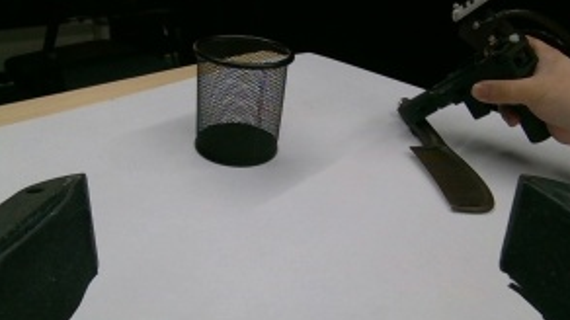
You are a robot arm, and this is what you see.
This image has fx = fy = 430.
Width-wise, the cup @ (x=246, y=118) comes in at 7.5 centimeters.
